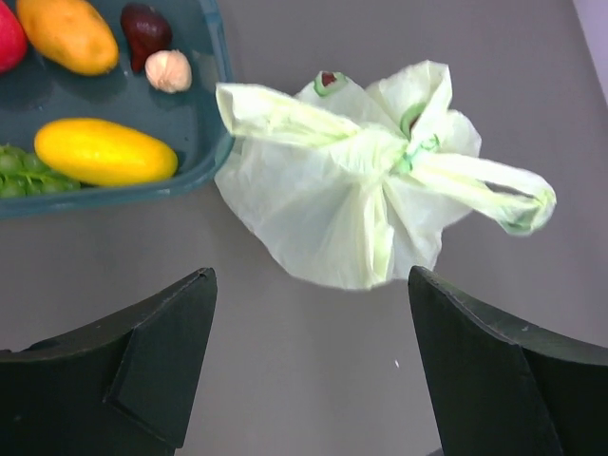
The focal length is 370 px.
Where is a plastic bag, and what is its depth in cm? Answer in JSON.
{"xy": [349, 178], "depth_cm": 28.1}
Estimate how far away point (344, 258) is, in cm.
30.5
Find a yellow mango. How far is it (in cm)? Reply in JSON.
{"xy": [93, 151], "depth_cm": 33.1}
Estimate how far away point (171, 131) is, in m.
0.415
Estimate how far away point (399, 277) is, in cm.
46.3
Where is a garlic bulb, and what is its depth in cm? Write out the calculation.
Position in the image: (167, 66)
Edge pixels: (145, 71), (191, 71)
Size in the image = 191 - 145 = 46 px
True size ~ 4.6 cm
Depth = focal length * true size / size in the image = 370 * 4.6 / 46 = 37.0 cm
